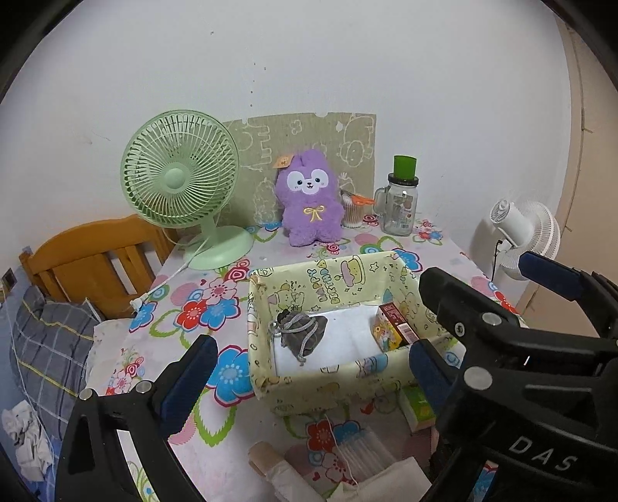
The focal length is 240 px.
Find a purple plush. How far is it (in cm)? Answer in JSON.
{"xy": [305, 189], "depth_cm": 48.7}
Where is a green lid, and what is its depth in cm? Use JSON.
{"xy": [404, 166], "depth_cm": 45.4}
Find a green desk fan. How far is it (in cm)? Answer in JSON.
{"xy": [179, 168], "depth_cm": 30.4}
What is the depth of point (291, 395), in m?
0.186
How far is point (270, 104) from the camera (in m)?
0.450
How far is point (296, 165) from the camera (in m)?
0.502
